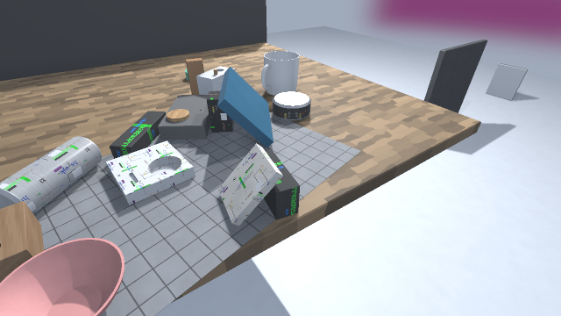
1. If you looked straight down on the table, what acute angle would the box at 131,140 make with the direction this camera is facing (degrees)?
5 degrees
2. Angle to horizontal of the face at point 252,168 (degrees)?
45 degrees
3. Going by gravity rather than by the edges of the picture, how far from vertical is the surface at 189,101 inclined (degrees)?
90 degrees
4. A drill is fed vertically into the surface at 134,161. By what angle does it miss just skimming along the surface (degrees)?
90 degrees
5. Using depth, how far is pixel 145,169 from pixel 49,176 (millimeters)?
116 mm
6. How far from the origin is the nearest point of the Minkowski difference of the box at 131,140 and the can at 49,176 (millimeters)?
14 mm
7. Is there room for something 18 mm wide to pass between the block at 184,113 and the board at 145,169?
yes
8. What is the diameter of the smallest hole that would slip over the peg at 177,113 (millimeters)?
43 mm
